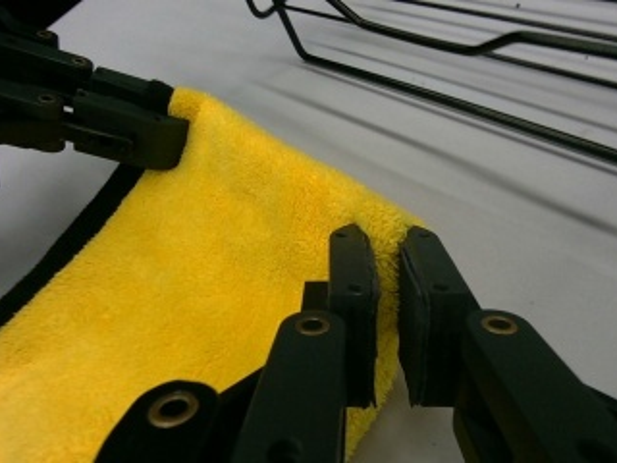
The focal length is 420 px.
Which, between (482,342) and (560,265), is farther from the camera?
(560,265)

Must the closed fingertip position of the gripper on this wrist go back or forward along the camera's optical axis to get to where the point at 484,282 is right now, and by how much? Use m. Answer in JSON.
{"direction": "forward", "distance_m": 0.022}

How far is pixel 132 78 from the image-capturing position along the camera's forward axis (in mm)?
179

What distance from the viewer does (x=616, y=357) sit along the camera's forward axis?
109 mm

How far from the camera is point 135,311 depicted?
168mm

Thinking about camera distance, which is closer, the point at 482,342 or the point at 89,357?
the point at 482,342

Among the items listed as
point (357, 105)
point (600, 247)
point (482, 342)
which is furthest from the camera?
point (357, 105)

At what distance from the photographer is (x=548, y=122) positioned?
0.512ft

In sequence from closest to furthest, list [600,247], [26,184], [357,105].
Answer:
[600,247], [357,105], [26,184]

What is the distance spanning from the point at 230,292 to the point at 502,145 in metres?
0.12

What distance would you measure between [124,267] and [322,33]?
167 millimetres

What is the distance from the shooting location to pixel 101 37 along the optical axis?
0.35 metres

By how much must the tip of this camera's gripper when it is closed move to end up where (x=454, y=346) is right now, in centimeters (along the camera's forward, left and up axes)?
(-3.8, -0.8, -1.4)

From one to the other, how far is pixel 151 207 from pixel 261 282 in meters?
0.07

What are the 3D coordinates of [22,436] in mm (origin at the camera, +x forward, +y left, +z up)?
(138, 89, -64)

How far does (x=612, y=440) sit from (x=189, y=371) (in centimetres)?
12.0

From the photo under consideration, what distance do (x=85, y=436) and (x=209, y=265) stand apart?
0.216 feet

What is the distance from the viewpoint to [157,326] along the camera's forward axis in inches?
6.30

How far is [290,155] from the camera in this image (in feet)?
0.44

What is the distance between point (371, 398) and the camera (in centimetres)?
8.1

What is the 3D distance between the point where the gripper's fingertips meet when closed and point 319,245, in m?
0.02

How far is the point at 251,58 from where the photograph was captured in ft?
0.84

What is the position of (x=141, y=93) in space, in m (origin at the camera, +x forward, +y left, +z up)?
(0.174, 0.067, 0.056)

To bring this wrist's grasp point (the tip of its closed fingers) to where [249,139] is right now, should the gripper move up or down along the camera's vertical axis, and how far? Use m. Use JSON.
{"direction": "up", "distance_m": 0.040}

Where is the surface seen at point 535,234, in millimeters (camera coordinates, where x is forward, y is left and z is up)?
(136, -77, -1)

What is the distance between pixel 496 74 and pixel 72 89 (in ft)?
0.60

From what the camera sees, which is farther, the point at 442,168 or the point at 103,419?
the point at 442,168
